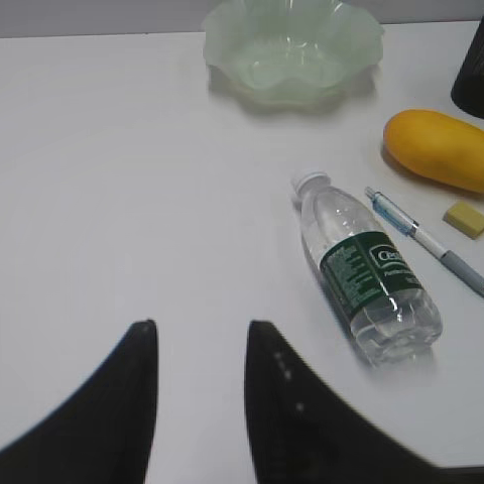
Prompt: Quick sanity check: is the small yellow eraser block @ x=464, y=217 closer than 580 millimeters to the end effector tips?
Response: Yes.

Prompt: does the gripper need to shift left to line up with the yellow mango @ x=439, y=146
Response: No.

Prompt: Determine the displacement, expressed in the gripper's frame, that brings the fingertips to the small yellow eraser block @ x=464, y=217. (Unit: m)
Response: The fingertips will meet the small yellow eraser block @ x=464, y=217 after a gripper-frame move of 0.239 meters to the right, 0.080 meters down and 0.317 meters forward.

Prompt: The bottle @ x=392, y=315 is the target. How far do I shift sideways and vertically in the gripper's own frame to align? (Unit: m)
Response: The in-plane displacement from the gripper axis to the bottle @ x=392, y=315 amounts to 0.135 meters to the right and 0.107 meters down.

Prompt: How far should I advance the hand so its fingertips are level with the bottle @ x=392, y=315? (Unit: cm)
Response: Roughly 19.5 centimeters ahead of the tips.

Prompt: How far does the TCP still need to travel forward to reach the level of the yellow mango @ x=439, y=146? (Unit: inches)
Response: 13.8 inches or so.

